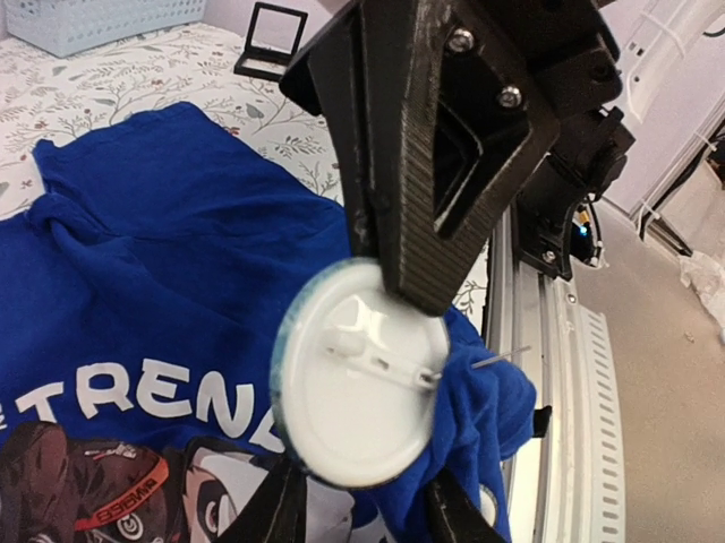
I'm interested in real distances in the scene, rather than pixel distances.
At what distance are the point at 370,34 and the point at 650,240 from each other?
0.679 m

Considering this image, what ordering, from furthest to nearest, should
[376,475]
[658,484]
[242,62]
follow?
[242,62] → [658,484] → [376,475]

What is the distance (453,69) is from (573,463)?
0.247m

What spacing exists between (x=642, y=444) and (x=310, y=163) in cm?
37.3

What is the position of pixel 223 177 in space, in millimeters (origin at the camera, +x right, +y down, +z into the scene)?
(-100, -66, 270)

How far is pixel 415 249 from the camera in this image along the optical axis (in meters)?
0.070

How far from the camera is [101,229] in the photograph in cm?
19.8

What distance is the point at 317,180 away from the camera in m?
0.313

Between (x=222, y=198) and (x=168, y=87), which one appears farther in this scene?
(x=168, y=87)

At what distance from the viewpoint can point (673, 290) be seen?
45.2cm

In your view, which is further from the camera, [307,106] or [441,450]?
[307,106]

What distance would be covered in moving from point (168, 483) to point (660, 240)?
78.3 centimetres

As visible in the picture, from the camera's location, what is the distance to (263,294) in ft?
0.702

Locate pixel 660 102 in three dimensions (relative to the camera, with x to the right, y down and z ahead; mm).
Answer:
(458, -249, 426)

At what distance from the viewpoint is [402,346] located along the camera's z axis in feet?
0.227

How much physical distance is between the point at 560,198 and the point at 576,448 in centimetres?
24.7

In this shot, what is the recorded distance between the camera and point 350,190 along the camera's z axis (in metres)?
0.080

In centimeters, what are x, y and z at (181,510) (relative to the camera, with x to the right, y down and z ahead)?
(-7.1, 9.7, 12.1)

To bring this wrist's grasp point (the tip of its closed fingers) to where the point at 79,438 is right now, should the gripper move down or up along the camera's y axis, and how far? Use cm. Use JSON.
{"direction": "down", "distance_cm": 2.5}

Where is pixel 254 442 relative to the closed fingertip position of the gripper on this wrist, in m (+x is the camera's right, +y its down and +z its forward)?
(-0.044, 0.023, 0.053)

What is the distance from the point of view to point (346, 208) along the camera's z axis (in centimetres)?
8.0

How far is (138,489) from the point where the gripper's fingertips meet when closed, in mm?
104

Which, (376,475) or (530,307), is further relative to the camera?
(530,307)

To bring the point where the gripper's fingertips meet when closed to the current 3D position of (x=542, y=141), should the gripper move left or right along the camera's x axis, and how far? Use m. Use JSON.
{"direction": "right", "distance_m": 0.051}

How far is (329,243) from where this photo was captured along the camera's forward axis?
0.257 metres

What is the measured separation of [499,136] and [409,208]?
0.156 feet

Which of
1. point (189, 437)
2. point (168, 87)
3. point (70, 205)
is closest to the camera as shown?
point (189, 437)
